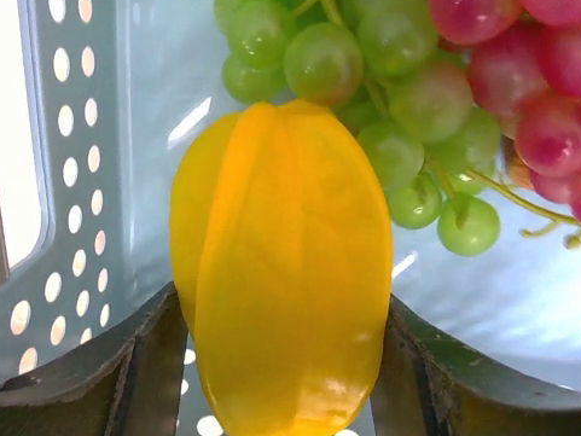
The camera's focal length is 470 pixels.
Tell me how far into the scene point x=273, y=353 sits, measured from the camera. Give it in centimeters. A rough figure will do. 10 cm
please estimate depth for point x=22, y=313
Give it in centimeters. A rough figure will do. 12 cm
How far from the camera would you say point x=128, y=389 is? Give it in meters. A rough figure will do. 0.07 m
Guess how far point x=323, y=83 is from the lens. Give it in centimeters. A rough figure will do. 12 cm
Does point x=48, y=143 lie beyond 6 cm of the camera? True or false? True
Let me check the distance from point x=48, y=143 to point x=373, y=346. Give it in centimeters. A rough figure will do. 10 cm
